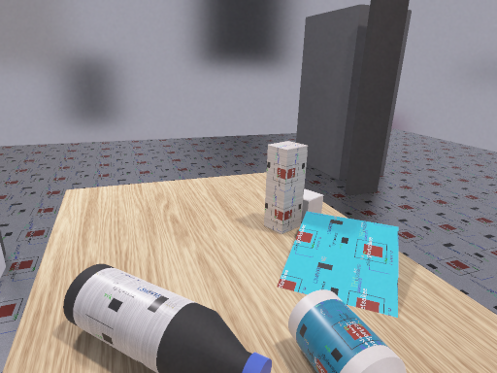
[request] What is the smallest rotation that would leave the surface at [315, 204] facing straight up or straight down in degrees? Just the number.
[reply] 89
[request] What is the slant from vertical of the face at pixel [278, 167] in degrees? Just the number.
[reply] 0
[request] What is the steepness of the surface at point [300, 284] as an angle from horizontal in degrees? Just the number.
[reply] 12
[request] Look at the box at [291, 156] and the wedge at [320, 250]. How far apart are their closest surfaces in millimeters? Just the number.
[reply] 15
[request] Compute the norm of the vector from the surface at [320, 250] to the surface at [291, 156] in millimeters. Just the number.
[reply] 147
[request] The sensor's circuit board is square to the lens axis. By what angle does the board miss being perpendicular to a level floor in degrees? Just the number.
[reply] 20
